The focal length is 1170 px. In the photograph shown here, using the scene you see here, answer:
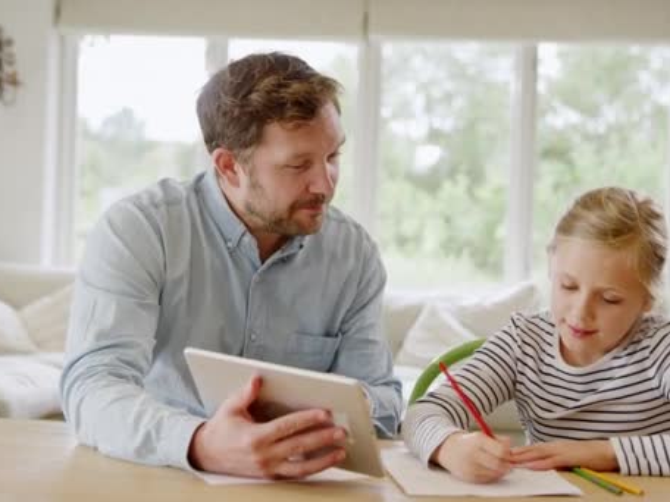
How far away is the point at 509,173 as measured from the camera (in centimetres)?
549

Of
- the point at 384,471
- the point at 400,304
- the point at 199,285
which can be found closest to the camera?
the point at 384,471

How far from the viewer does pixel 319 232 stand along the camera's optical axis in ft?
6.70

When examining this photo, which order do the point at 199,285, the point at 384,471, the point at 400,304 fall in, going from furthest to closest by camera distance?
the point at 400,304, the point at 199,285, the point at 384,471

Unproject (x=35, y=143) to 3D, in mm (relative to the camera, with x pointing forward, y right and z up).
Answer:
(5558, -1404, 507)

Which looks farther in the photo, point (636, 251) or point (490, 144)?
point (490, 144)

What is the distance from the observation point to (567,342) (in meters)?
1.79

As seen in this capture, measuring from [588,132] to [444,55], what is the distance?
766mm

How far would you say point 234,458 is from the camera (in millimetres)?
1441

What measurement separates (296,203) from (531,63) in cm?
373

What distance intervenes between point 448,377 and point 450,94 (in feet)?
12.7

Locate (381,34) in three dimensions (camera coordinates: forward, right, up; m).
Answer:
(5.36, 0.21, 0.99)

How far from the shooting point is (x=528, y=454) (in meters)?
1.55

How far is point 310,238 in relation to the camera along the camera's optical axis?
80.2 inches

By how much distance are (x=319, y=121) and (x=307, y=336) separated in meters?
0.37

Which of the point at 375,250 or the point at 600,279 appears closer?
the point at 600,279

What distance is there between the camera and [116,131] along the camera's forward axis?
576 centimetres

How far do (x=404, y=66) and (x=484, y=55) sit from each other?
0.38 metres

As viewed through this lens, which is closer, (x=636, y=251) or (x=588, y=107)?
(x=636, y=251)

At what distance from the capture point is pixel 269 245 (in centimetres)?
204

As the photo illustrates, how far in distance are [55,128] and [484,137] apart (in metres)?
2.06

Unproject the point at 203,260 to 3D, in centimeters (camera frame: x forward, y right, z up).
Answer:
(194, -22, -2)

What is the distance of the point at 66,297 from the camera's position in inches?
202
